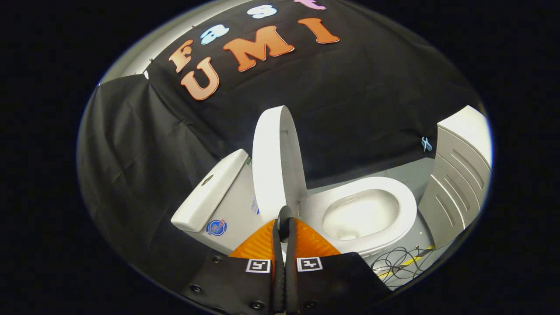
What's the length of the vector from the cistern at column 216, row 196 to the surface at column 386, row 156? (Unit: cm) Just the number.
142
What is the direct line distance between the surface at column 274, row 252 and the surface at column 364, row 124? (Unit: cm) Just the number.
119
Could you tell me how far apart the surface at column 194, row 101 and the surface at column 320, row 72 really are? (Unit: cm) Just the number.
113
Give the depth of the cistern at column 216, row 196 relative to the camera. (Unit: cm) Just the number.
36
What's the depth to the surface at column 274, row 252? (Unit: cm) Just the number.
8
